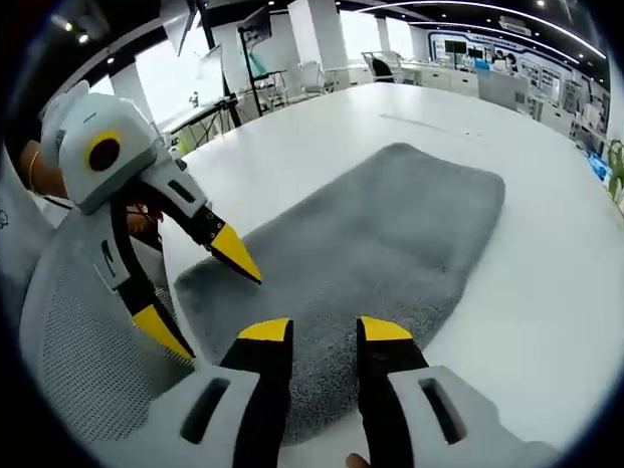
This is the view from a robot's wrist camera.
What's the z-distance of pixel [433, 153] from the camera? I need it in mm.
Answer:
298
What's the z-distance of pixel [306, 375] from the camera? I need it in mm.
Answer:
122
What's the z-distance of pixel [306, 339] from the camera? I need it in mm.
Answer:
142
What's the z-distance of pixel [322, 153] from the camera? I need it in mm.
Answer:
362
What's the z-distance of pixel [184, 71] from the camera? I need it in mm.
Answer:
2808
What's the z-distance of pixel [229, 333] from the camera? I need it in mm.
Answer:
152
